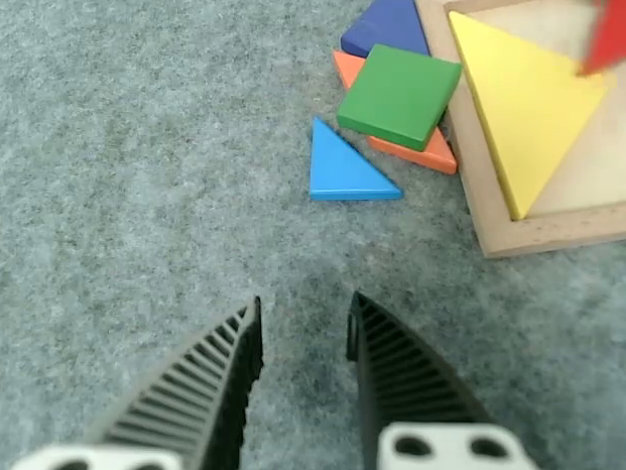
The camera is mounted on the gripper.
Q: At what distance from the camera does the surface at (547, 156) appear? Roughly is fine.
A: 0.15 m
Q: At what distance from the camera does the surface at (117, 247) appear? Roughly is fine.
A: 0.16 m
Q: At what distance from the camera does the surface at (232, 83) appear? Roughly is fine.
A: 0.18 m
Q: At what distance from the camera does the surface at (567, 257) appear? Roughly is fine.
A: 0.15 m
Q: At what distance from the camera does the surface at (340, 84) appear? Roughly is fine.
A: 0.18 m
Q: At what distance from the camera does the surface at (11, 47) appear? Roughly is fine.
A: 0.20 m
